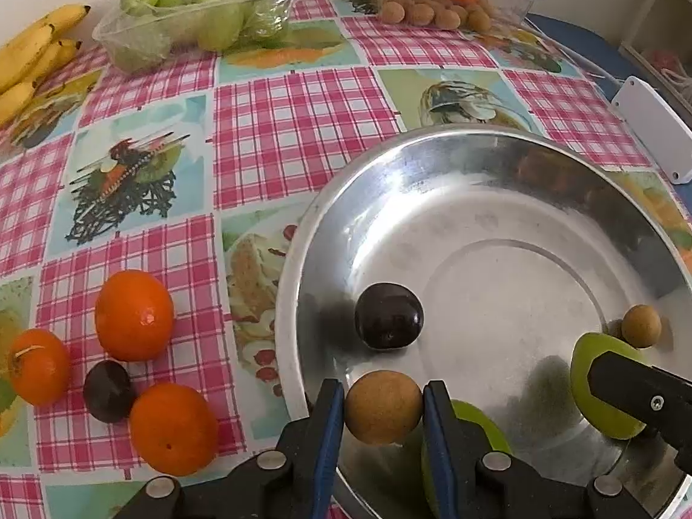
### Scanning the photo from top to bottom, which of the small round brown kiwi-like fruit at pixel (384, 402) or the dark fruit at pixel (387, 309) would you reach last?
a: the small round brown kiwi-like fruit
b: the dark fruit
a

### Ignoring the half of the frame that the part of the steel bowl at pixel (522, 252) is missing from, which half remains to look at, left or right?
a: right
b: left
a

